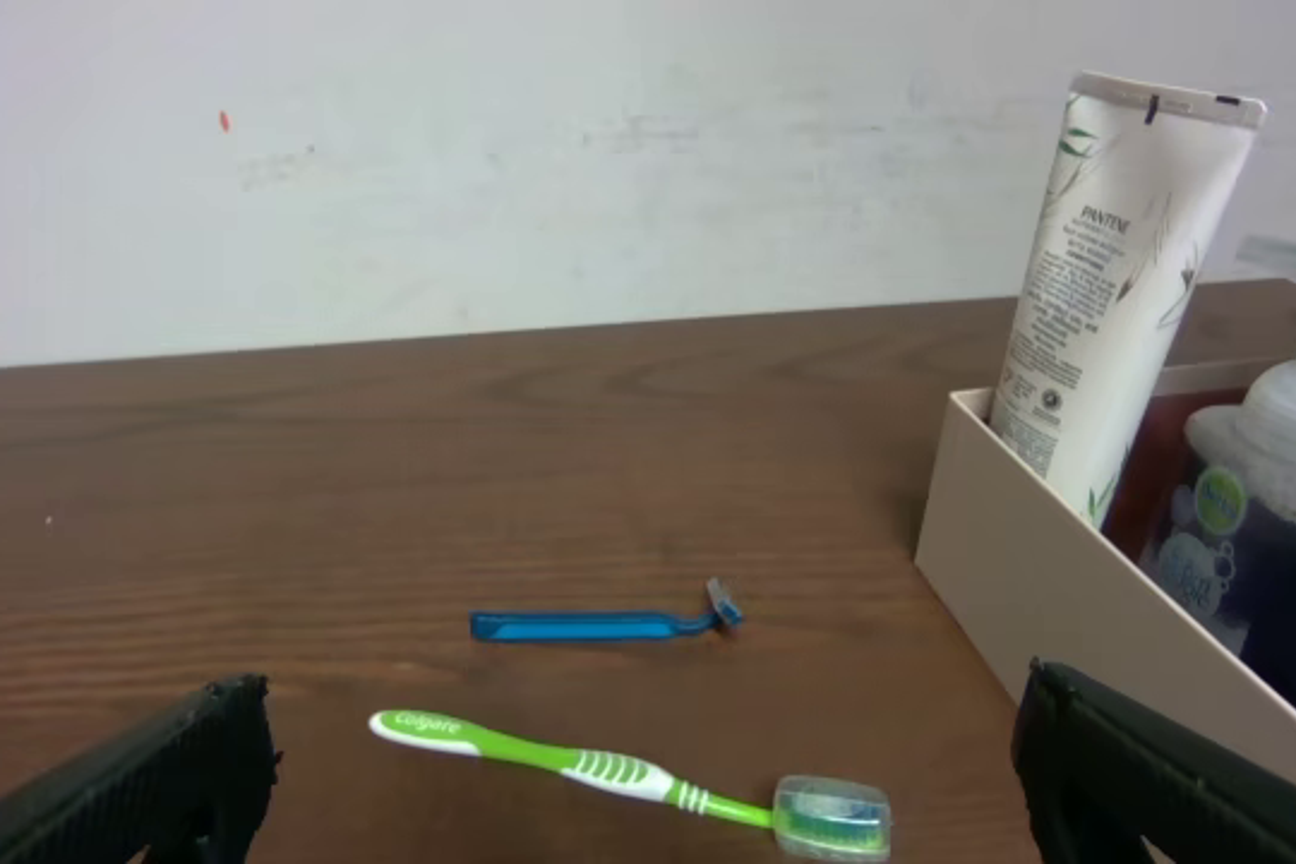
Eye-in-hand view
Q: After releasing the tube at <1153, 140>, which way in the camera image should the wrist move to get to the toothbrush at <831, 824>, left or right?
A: Left.
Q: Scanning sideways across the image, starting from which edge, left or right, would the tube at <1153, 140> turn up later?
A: Left.
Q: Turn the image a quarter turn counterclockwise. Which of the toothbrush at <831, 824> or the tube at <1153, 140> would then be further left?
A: The tube.
